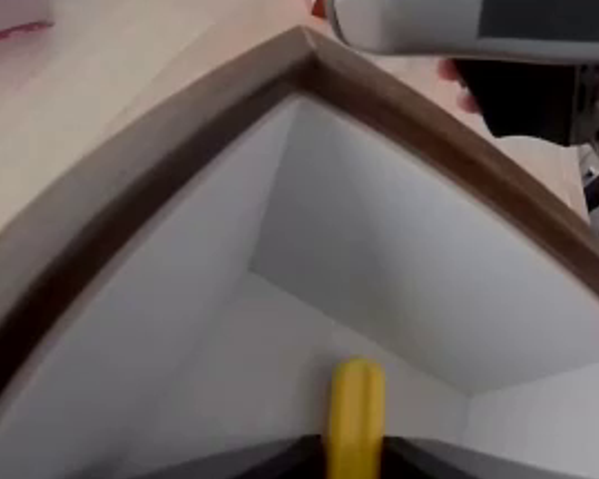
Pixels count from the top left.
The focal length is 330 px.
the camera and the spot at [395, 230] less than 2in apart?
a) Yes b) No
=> b
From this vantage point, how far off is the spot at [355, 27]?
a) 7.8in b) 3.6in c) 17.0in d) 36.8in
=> b
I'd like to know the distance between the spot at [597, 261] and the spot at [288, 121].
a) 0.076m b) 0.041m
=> a
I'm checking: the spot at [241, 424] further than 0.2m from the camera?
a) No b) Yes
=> a
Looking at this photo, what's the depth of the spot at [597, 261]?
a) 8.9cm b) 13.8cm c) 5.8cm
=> c
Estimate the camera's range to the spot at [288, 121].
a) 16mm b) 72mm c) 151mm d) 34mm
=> b
